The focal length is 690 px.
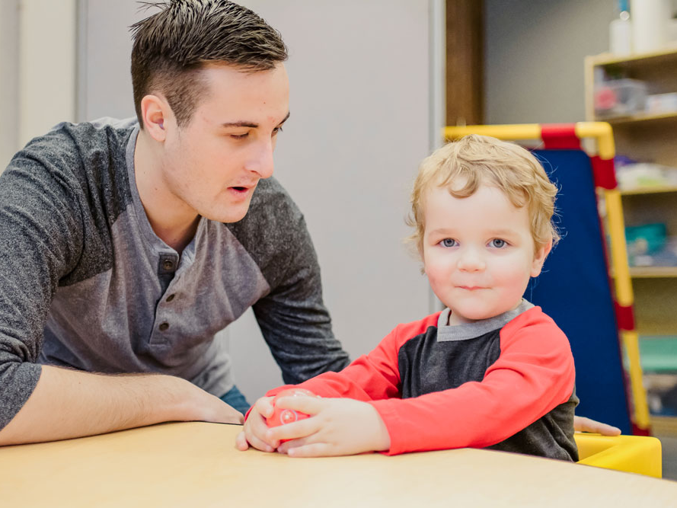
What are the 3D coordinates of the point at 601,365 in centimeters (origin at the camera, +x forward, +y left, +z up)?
(150, -57, -24)

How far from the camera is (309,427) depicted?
665 millimetres

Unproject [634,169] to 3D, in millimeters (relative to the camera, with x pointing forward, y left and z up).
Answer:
(3052, -1312, 374)

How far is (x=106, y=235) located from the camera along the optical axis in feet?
3.60

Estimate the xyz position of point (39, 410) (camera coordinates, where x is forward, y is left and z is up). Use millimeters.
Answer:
(764, 332, -175)

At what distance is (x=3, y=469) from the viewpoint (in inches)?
25.1

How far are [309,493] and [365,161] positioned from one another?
1244 millimetres

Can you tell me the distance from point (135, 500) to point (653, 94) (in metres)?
3.06

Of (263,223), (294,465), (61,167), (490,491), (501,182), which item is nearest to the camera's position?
(490,491)

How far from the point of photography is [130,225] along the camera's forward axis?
1.12 meters

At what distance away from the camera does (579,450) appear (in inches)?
36.9

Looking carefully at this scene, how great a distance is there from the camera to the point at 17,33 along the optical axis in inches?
76.9

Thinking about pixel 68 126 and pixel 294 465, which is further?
pixel 68 126

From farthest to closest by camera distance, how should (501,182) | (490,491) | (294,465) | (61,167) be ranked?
(61,167), (501,182), (294,465), (490,491)

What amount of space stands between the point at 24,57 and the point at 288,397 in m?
1.64

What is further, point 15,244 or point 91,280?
point 91,280

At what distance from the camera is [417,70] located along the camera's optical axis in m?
1.65

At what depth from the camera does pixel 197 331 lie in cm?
124

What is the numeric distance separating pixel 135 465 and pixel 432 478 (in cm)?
27

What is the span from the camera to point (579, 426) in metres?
1.02

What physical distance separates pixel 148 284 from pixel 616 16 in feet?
8.02

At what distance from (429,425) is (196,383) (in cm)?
84

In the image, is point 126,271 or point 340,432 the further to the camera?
point 126,271
